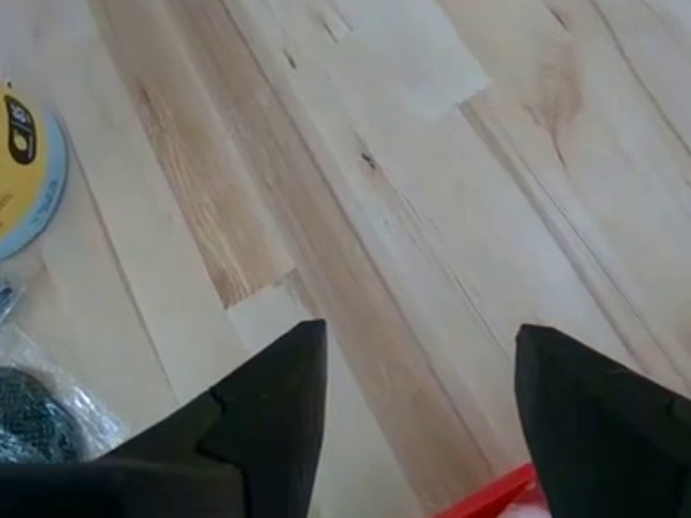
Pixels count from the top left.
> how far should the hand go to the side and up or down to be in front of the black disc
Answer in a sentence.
Relative to where the gripper currently aims, the black disc lies 0.199 metres to the left and 0.140 metres down.
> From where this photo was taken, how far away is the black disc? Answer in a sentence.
The photo places the black disc at a depth of 0.306 metres.
